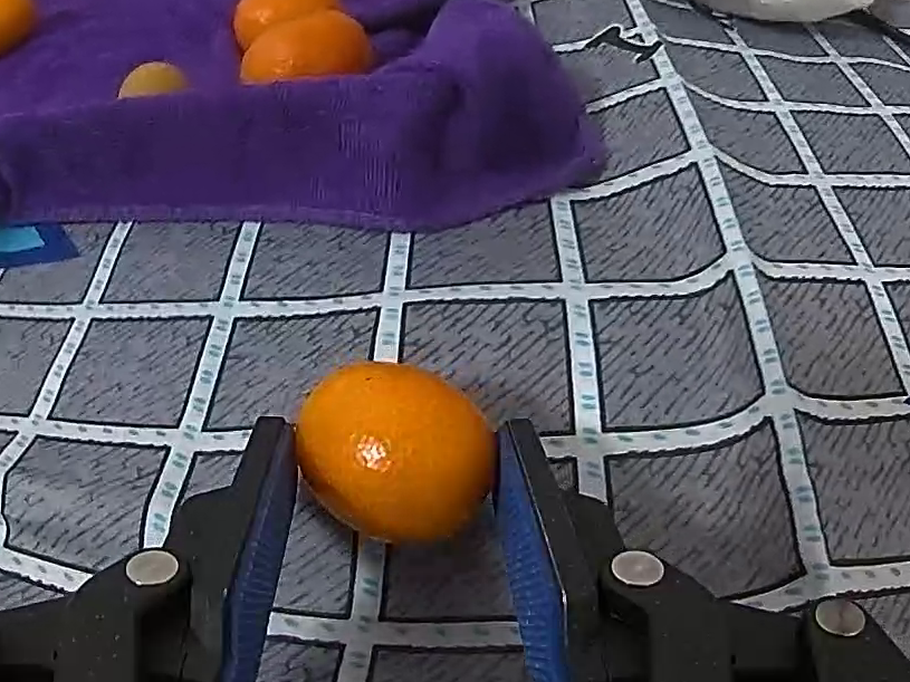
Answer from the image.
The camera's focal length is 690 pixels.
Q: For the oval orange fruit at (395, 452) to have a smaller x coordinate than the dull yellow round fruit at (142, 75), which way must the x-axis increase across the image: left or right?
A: left
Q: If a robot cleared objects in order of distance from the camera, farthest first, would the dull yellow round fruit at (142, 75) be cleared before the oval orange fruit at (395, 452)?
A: yes
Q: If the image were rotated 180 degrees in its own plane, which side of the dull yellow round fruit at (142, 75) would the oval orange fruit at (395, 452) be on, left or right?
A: left
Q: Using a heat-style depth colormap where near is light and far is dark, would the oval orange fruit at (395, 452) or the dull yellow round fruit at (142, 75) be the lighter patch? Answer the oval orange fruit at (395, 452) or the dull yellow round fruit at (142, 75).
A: the oval orange fruit
